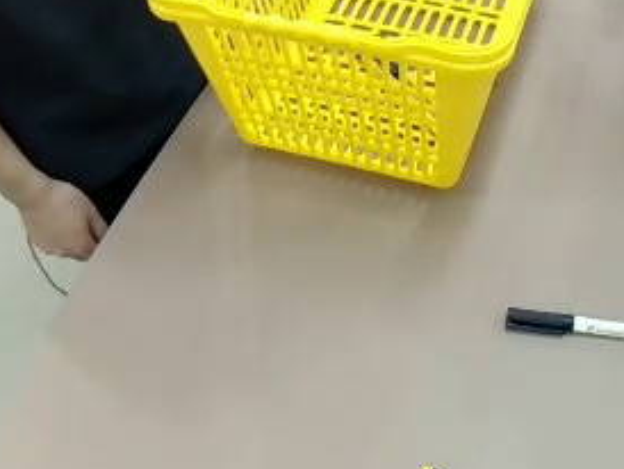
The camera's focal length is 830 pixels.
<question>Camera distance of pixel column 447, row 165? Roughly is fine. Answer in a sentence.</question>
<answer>The estimated depth of pixel column 447, row 165 from the camera is 0.62 meters.</answer>
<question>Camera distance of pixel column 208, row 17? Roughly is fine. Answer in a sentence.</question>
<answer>The estimated depth of pixel column 208, row 17 from the camera is 0.54 meters.</answer>
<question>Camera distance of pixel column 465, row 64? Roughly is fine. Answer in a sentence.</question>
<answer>The estimated depth of pixel column 465, row 64 from the camera is 0.49 meters.</answer>
